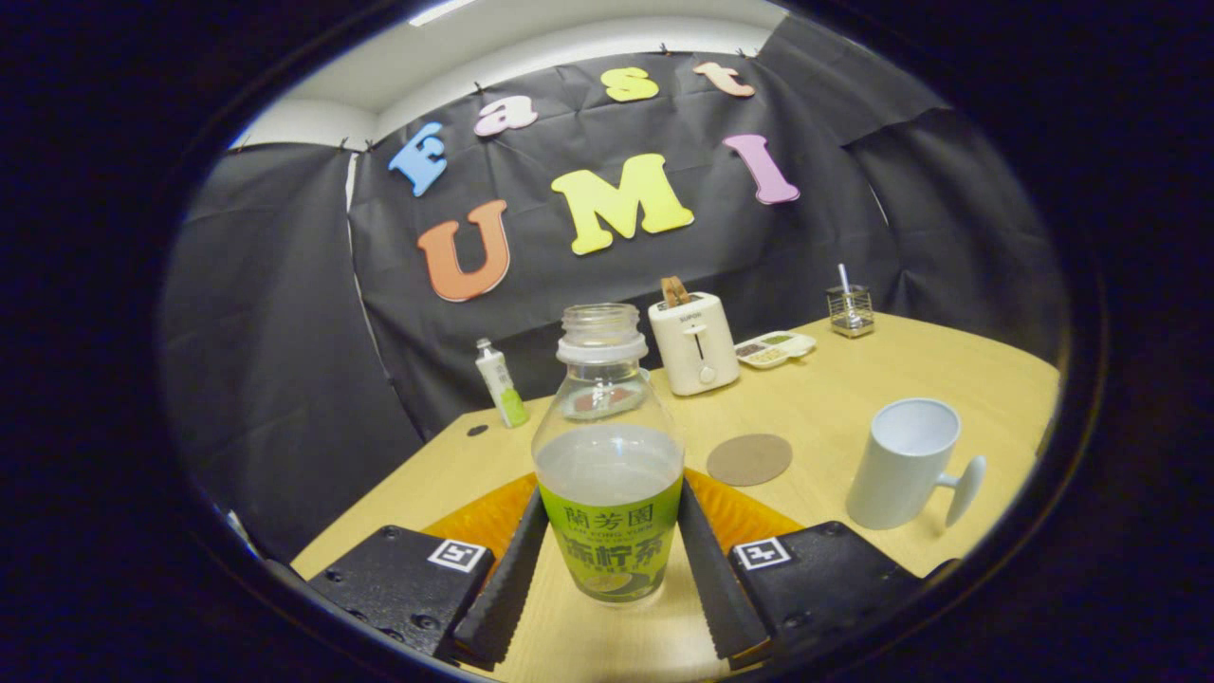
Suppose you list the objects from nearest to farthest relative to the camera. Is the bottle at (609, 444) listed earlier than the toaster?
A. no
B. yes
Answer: B. yes
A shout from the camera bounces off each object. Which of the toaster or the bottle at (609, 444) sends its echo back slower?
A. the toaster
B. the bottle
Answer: A. the toaster
